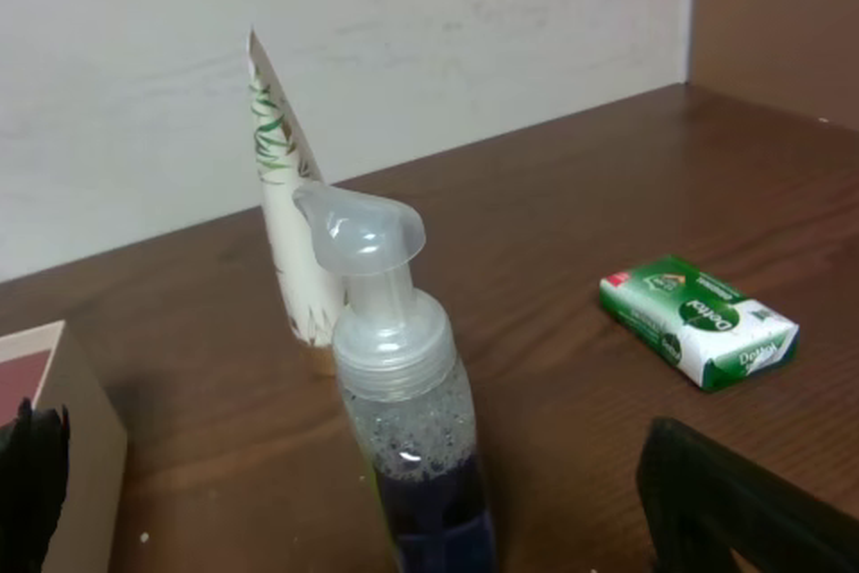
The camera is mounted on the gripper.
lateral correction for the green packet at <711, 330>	right
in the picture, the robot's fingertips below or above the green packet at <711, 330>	below
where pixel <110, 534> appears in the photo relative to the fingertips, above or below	below
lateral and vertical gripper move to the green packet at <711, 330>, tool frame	right: 18.6 centimetres and down: 9.2 centimetres
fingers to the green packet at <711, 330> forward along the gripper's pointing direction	18.4 centimetres
